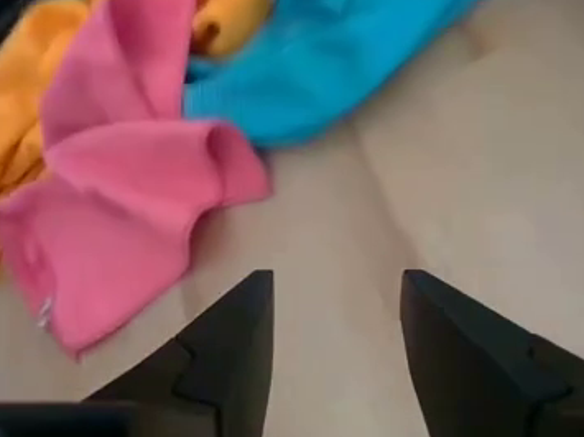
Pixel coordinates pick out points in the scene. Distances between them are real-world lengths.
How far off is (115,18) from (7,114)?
0.130 meters

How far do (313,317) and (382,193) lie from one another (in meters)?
0.073

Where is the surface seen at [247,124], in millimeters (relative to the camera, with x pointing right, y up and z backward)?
(-25, 54, -300)

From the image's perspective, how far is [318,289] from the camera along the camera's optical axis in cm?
27.4

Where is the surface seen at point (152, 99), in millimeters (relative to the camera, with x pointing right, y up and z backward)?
(-87, 75, -331)

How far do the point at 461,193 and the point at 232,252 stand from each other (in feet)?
0.439

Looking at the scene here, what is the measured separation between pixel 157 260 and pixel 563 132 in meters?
0.236

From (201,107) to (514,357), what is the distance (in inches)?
10.67

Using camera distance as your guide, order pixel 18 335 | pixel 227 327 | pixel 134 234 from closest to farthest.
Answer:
pixel 227 327, pixel 134 234, pixel 18 335

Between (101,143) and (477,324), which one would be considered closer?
(477,324)

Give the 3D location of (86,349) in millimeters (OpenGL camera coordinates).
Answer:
(-135, -86, -354)

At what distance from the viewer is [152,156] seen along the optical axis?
0.311m

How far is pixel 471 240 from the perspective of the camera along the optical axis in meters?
0.240

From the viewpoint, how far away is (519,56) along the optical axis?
25.4 cm

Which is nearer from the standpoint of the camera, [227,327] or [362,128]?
[227,327]

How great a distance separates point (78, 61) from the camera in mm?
333

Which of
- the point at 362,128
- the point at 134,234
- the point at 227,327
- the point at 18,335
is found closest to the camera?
the point at 227,327

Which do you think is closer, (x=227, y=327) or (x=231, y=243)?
(x=227, y=327)

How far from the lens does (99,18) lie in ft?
1.084

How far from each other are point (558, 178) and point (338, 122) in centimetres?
11.9

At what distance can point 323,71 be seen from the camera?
0.938ft

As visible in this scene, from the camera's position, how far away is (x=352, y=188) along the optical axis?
11.11 inches

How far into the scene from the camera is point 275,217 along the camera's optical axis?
0.994 ft
